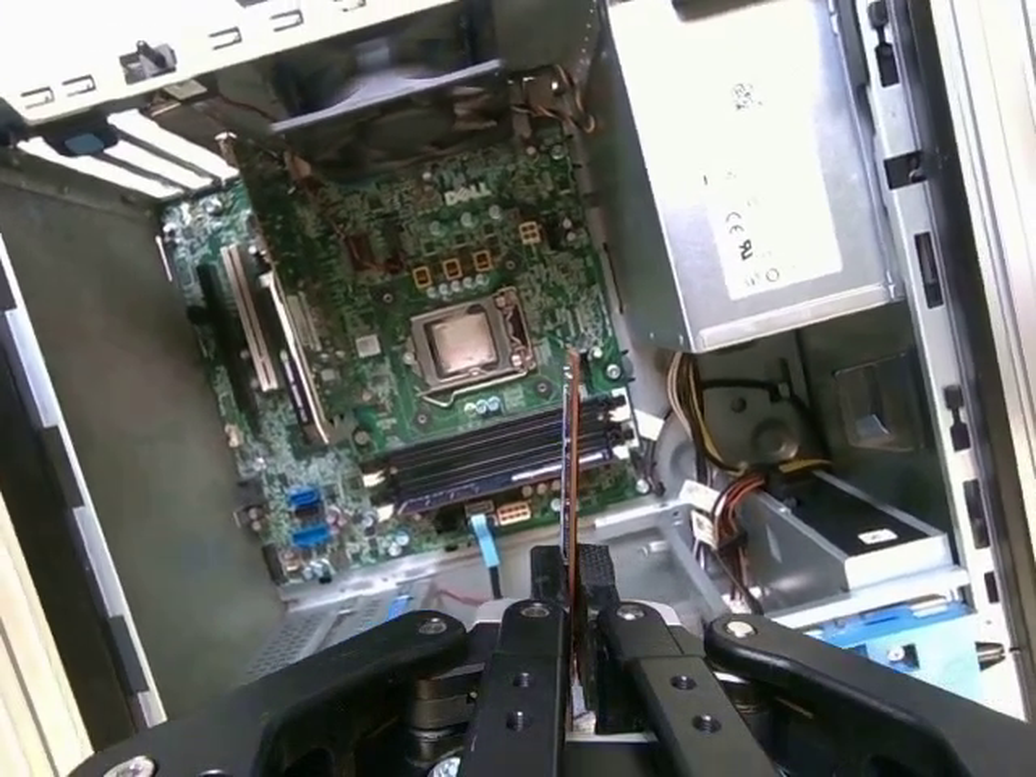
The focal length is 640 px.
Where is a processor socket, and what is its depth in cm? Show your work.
Position in the image: (470, 343)
Endpoints: (416, 357), (527, 328)
Apparent span = sqrt((527 - 416)**2 + (357 - 328)**2) = 115 px
Real span ~ 6.8 cm
Depth = focal length * real span / apparent span = 640 * 6.8 / 115 = 37.8 cm
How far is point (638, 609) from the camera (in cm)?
12.4
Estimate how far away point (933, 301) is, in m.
0.227
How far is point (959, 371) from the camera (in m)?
0.229
